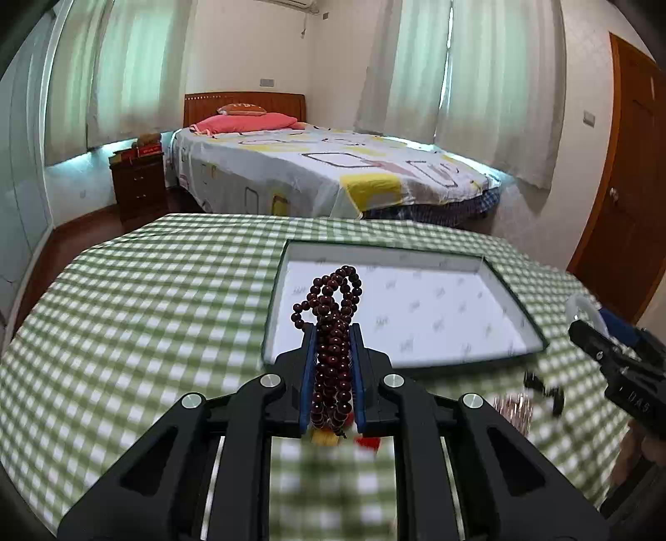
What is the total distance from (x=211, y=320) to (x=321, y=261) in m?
0.183

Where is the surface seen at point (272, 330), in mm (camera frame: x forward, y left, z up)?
(243, 61, -61)

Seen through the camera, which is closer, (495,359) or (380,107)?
(495,359)

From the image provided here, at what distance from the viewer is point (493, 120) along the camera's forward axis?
1.214 m

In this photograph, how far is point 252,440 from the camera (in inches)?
2.01

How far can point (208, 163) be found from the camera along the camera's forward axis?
1093 mm

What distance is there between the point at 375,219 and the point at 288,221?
0.842ft

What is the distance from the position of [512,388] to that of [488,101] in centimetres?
176.2

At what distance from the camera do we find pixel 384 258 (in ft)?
1.270

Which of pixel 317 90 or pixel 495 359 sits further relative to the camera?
pixel 317 90

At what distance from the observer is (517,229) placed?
4.690 ft

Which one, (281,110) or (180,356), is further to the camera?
(281,110)

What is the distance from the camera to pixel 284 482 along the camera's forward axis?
13.8 centimetres

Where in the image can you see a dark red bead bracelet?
(333,316)

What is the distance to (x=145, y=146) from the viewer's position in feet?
4.678

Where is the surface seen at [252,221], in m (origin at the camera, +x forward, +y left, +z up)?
(0.530, 0.174, 0.103)

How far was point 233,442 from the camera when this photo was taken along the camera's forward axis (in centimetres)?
4.9

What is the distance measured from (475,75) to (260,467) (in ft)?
6.582

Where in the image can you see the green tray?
[273, 308]

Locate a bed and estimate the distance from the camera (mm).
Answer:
[316, 171], 603 mm
